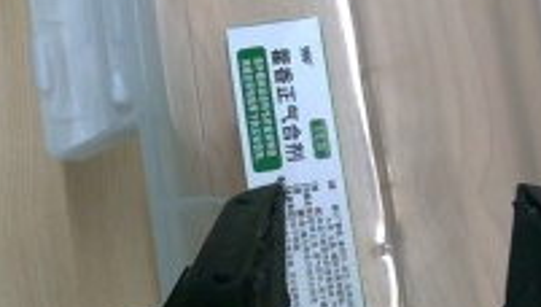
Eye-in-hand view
The box seen at (300, 206) lies at roughly 162 millimetres from the camera.
The camera sees the spot at (475, 238) at a depth of 253 millimetres.
When the spot at (92, 87) and the spot at (413, 33) are compared by distance to the camera, the closer is the spot at (92, 87).
The direct distance between the spot at (413, 33) and the box seen at (300, 206) works out to 144 millimetres.
Between the spot at (232, 227) and the spot at (149, 173), the one that lies farther from the camera is the spot at (149, 173).
